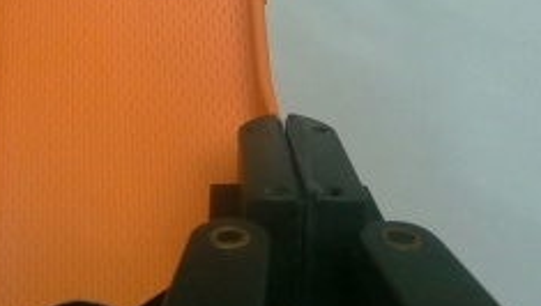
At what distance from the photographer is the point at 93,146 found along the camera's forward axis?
0.323 ft

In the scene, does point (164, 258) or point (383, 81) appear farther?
point (383, 81)

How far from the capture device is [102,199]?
97 mm

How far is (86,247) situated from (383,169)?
0.136 m

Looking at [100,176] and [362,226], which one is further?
[100,176]

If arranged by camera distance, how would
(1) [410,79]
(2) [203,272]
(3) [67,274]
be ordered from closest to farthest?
(2) [203,272]
(3) [67,274]
(1) [410,79]

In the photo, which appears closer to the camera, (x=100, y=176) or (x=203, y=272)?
(x=203, y=272)

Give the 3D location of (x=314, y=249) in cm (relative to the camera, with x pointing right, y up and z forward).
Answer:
(0.6, -1.4, 7.5)

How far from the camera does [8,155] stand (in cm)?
9.7

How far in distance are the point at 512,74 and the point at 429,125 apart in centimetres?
4.5

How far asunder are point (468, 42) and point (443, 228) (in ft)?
0.291

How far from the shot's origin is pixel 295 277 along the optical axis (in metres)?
0.076

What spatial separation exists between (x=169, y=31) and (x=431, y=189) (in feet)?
0.425

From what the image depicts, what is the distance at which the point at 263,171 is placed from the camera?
0.267ft

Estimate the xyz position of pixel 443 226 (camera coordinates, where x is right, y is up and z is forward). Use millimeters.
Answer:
(64, -27, 193)

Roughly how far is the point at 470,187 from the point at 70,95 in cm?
15.6

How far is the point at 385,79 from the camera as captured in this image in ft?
0.725

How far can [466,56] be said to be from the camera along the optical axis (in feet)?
0.737

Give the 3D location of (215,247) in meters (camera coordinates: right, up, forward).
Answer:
(-0.007, -0.012, 0.065)

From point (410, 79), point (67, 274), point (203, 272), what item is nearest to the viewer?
point (203, 272)

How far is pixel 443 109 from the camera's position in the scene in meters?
0.214

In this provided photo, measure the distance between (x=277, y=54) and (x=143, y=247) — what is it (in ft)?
0.491

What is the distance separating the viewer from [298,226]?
0.075 m
